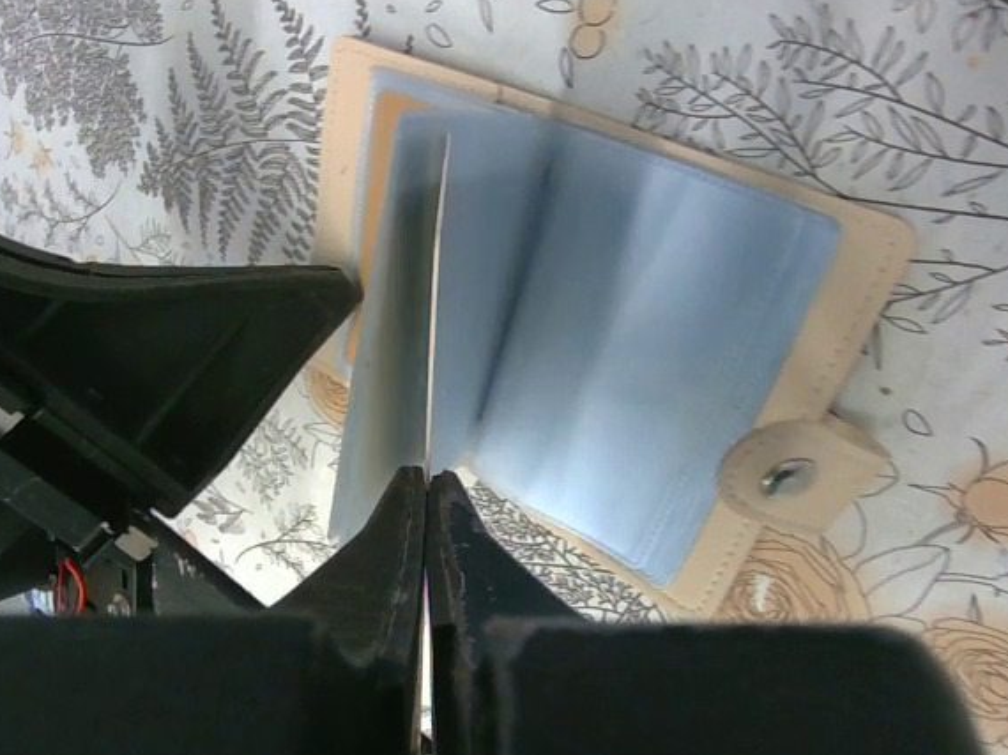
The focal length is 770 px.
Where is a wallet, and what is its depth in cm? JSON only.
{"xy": [595, 349], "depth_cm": 19.1}
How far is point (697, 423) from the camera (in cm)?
17.9
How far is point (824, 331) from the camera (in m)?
0.16
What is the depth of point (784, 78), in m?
0.16
